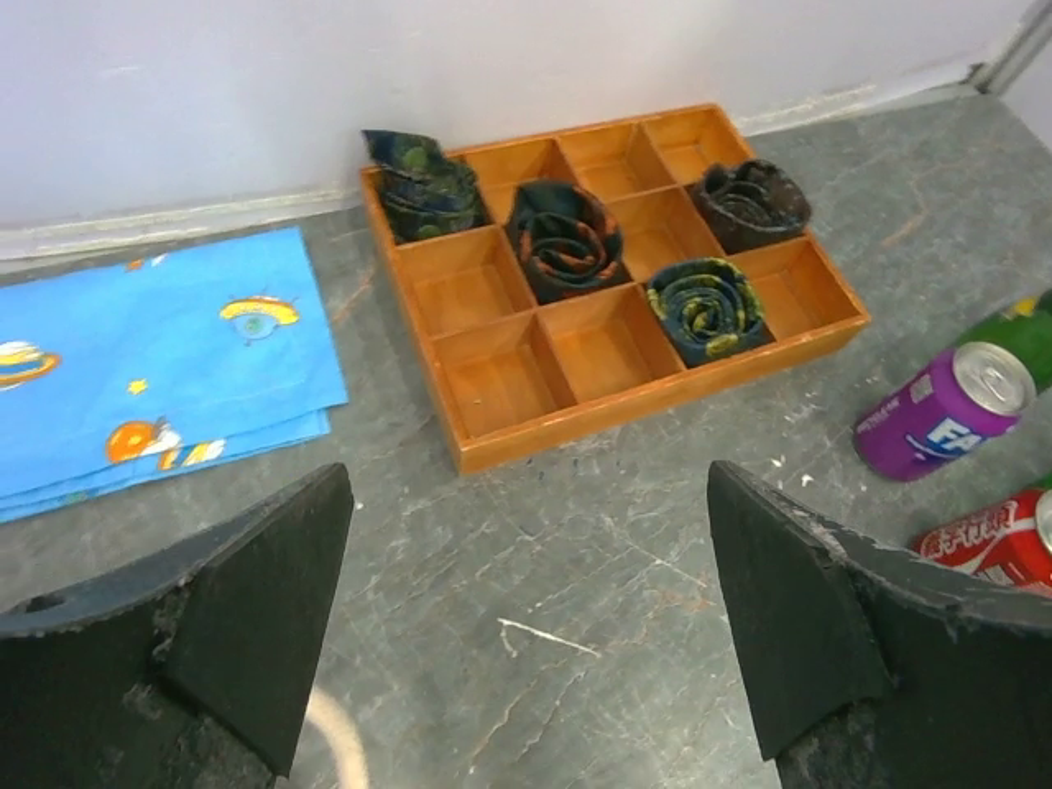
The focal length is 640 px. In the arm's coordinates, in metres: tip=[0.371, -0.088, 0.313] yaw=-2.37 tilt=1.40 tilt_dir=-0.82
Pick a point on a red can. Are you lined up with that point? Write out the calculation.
Red can: at (998, 543)
Where the gripper would land if it went straight down: (483, 655)
Offset right in the image ~ 0.309 m
Offset up in the image ~ 0.054 m
Image right, in the arm's axes = (cos(yaw), sin(yaw)) = (cos(-2.37), sin(-2.37)) = (-0.717, -0.697)
Image up, in the arm's axes = (-sin(yaw), cos(yaw)) = (0.697, -0.717)
Move = offset right * image right + offset up * image up = 0.309 * (-0.717, -0.697) + 0.054 * (0.697, -0.717) = (-0.184, -0.254) m
New position = tip + move = (0.371, -0.088) + (-0.184, -0.254) = (0.187, -0.342) m
Distance to move = sqrt((-0.184)**2 + (-0.254)**2) = 0.314 m
Lined up (within 0.02 m)? 0.314 >= 0.02, so no
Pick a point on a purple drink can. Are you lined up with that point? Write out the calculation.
Purple drink can: at (973, 393)
Where the gripper would land if it went straight down: (483, 655)
Offset right in the image ~ 0.304 m
Offset up in the image ~ 0.141 m
Image right, in the arm's axes = (cos(yaw), sin(yaw)) = (cos(-2.37), sin(-2.37)) = (-0.717, -0.697)
Image up, in the arm's axes = (-sin(yaw), cos(yaw)) = (0.697, -0.717)
Move = offset right * image right + offset up * image up = 0.304 * (-0.717, -0.697) + 0.141 * (0.697, -0.717) = (-0.120, -0.313) m
New position = tip + move = (0.371, -0.088) + (-0.120, -0.313) = (0.251, -0.401) m
Distance to move = sqrt((-0.120)**2 + (-0.313)**2) = 0.335 m
Lined up (within 0.02 m)? 0.335 >= 0.02, so no
